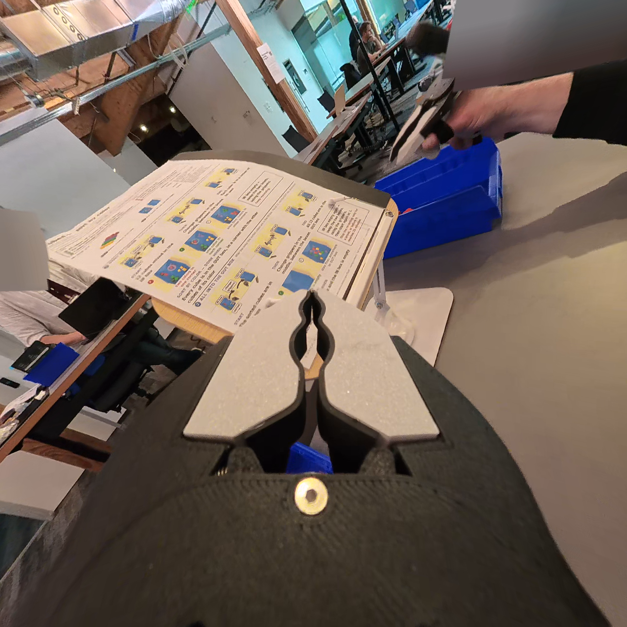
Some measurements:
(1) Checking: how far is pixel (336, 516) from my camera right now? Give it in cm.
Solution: Roughly 4.7 cm
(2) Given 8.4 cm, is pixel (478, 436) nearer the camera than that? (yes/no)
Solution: Yes
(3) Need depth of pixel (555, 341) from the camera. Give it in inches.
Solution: Roughly 12.3 in
